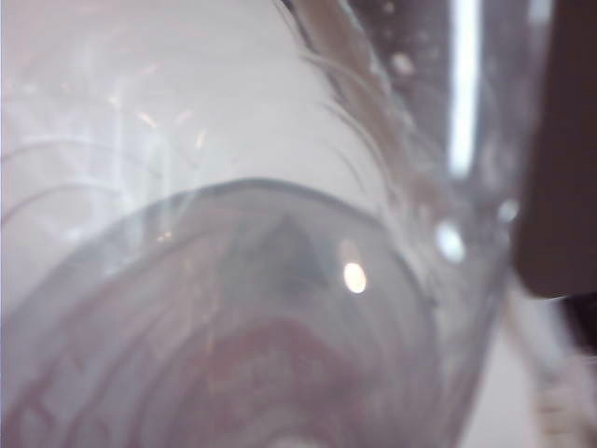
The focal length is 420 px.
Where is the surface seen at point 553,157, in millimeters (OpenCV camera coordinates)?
(325, -85, 555)

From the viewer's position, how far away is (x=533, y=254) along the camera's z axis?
673 mm

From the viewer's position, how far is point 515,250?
26.68 inches

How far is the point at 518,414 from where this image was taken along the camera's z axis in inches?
23.83

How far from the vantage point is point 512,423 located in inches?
22.80

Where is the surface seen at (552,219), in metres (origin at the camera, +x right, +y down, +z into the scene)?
(0.361, -0.004, 0.619)

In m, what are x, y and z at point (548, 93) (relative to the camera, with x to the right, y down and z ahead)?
(0.291, -0.153, 0.506)

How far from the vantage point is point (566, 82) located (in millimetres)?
491

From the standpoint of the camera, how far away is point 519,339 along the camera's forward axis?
72.3 centimetres

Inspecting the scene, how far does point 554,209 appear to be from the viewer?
60.7cm

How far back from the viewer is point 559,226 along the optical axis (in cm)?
62.3

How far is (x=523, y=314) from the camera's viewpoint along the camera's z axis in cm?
77.2
